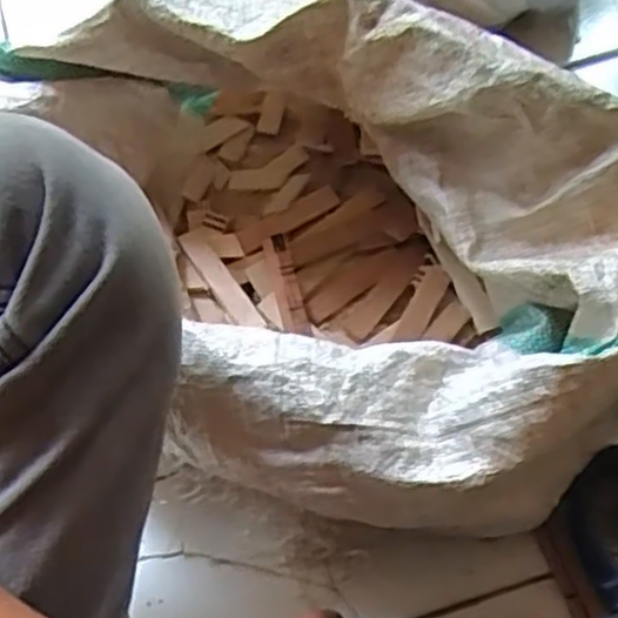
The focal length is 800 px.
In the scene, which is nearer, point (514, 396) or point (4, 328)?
point (4, 328)

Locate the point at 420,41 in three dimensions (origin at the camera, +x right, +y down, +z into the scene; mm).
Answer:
(67, -162, 491)

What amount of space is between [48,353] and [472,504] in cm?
25.2

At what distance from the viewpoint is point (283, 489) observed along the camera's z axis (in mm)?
461

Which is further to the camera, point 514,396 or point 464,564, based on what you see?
point 464,564

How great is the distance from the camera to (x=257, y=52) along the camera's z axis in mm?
528

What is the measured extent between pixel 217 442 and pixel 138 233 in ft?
0.530

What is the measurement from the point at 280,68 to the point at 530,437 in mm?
297

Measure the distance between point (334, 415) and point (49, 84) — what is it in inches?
11.77

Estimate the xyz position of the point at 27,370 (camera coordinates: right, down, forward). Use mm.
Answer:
(-109, 24, 308)

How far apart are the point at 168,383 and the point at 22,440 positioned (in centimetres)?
6.8

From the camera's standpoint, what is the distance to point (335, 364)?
1.464ft

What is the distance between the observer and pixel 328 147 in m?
0.657

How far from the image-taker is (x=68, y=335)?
1.023ft

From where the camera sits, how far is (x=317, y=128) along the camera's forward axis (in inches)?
26.30

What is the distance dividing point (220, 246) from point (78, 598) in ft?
1.045

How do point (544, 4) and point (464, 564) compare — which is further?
point (544, 4)

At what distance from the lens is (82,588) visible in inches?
13.13

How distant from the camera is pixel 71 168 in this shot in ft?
1.054

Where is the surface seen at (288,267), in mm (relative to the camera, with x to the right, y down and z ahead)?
(-16, -31, 598)

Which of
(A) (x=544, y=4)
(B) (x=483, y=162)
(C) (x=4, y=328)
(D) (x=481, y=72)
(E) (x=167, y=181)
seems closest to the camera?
(C) (x=4, y=328)

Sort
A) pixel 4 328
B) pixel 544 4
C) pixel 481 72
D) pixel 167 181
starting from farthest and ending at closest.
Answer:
pixel 544 4, pixel 167 181, pixel 481 72, pixel 4 328

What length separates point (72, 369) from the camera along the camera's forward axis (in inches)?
12.46
